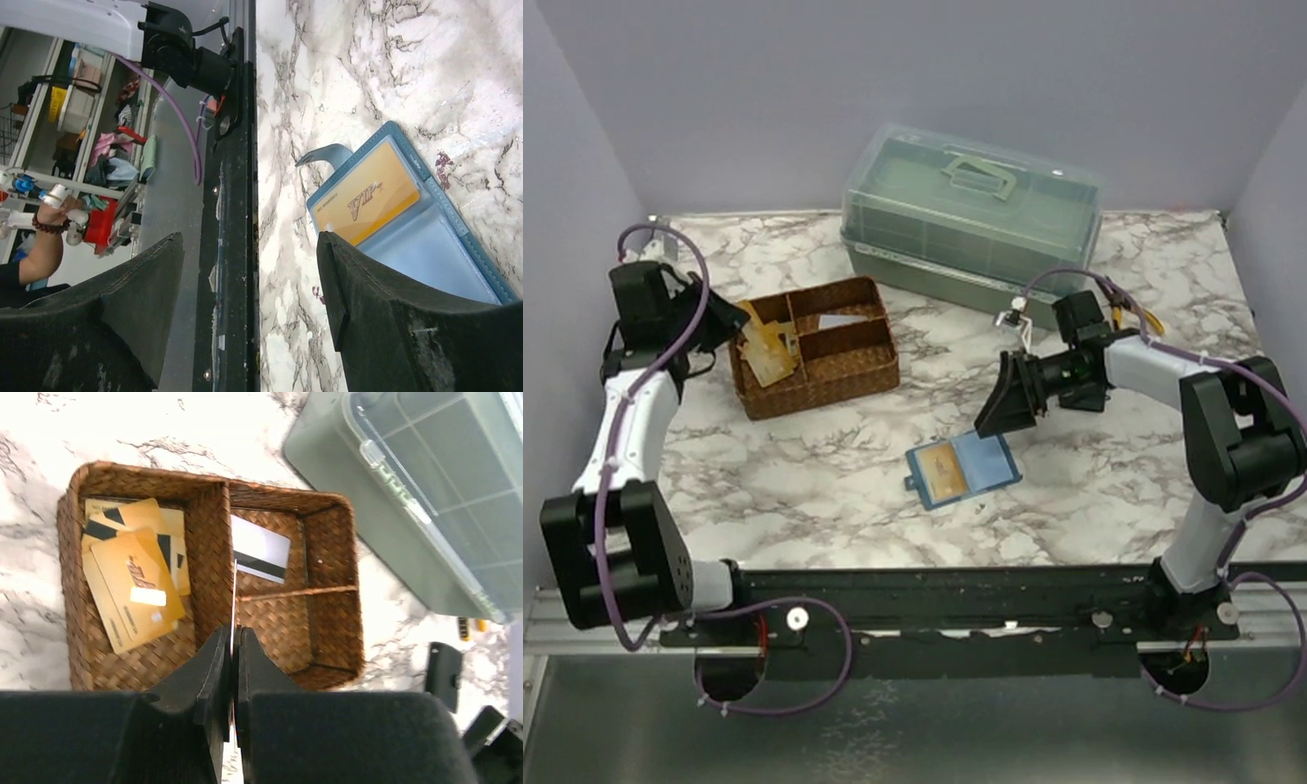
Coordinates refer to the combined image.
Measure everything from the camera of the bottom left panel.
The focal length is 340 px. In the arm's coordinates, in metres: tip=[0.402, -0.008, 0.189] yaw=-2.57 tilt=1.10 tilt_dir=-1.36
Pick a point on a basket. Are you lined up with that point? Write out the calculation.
Basket: pixel (209, 537)
Where the gripper would land if it went straight down: (129, 632)
Offset right in the image ≈ 0.051 m
Offset up in the image ≈ 0.081 m
Image right, in the arm's axes = (cos(yaw), sin(yaw)) = (cos(-2.57), sin(-2.57)) = (-0.841, -0.541)
Image up, in the arm's axes = (-sin(yaw), cos(yaw)) = (0.541, -0.841)
Move = offset right * image right + offset up * image up = 0.051 * (-0.841, -0.541) + 0.081 * (0.541, -0.841) = (0.001, -0.096) m
New position = tip + move = (0.402, -0.008) + (0.001, -0.096) = (0.403, -0.104) m
Length of the move = sqrt(0.001^2 + (-0.096)^2) = 0.096 m
Lined up (within 0.02 m)? 0.096 >= 0.02, so no
